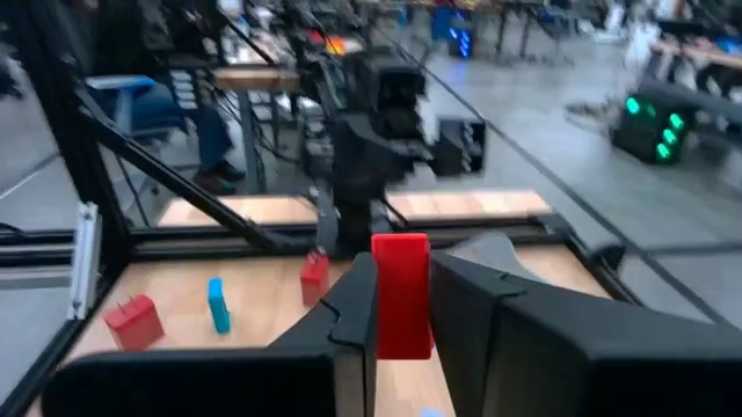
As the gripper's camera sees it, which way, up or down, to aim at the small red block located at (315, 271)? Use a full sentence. Aiming the end effector at the small red block located at (315, 271) requires, in the camera image, a move down.
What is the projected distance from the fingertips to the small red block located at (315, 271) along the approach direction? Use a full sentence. Projected onto the approach axis, the distance from the fingertips to the small red block located at (315, 271) comes to 338mm.
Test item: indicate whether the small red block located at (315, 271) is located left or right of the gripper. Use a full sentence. The lateral correction needed for the small red block located at (315, 271) is to the left.
